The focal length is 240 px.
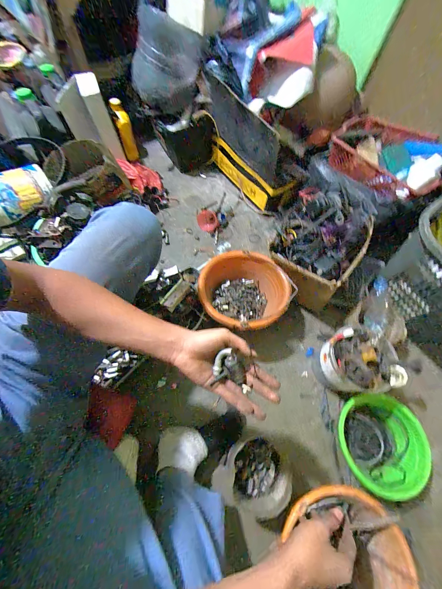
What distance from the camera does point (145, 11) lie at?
0.66 meters

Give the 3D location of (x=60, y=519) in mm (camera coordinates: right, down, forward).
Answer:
(-245, 344, 374)

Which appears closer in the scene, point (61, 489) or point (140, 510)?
point (61, 489)

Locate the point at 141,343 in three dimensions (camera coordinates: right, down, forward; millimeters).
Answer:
(-124, 77, 384)

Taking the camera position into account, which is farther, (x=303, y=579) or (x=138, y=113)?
(x=138, y=113)

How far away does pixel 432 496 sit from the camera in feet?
2.23

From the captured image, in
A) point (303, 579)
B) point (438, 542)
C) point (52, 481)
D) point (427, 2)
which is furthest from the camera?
point (427, 2)

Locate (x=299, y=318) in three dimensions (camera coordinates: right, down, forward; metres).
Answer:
(0.260, 0.081, 0.811)

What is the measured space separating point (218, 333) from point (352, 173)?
0.75 metres

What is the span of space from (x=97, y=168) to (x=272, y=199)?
647 mm

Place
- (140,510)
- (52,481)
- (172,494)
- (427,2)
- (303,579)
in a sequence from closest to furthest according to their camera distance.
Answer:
(303,579), (52,481), (140,510), (172,494), (427,2)

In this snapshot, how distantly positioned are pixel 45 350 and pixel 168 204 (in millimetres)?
777

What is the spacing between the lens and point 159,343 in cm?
38.7

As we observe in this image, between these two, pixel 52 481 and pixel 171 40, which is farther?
pixel 171 40

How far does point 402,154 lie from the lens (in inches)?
31.92

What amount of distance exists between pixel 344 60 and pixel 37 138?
990 millimetres

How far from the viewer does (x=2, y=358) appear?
0.39 meters

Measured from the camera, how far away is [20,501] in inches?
14.15

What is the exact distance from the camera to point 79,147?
2.615 feet

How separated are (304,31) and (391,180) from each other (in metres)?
0.53

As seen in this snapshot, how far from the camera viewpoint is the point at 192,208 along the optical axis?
1015mm

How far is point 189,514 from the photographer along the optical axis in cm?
48.3

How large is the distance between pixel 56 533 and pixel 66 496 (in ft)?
0.15
